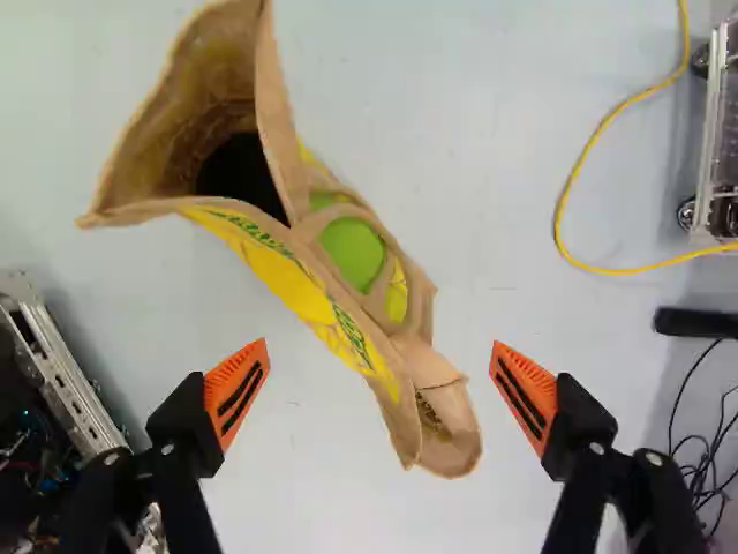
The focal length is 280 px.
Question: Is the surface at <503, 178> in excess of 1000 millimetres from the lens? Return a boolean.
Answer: false

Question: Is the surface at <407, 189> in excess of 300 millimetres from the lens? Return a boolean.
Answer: true

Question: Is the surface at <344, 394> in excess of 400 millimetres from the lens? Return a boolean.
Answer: true

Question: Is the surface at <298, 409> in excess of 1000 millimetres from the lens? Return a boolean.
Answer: false

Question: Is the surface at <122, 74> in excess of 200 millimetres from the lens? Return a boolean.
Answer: true

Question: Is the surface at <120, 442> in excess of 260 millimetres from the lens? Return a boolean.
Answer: true

